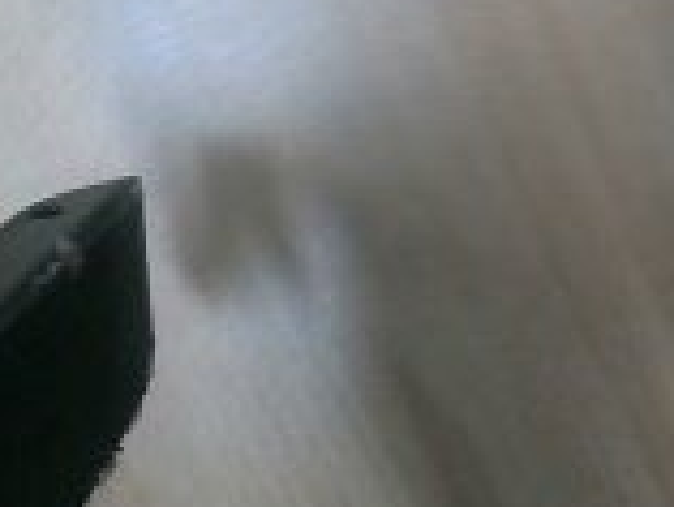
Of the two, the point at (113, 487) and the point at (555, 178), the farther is the point at (113, 487).
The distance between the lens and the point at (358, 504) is 126 mm.
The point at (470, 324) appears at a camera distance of 116 mm.
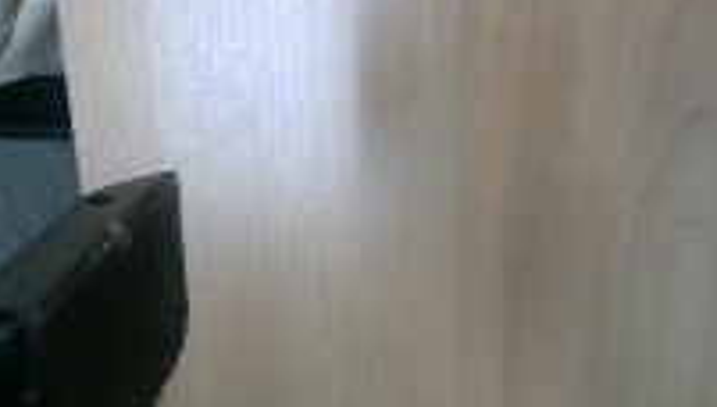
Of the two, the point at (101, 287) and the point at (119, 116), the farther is the point at (119, 116).
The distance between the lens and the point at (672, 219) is 152 mm.
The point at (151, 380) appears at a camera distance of 90 mm.
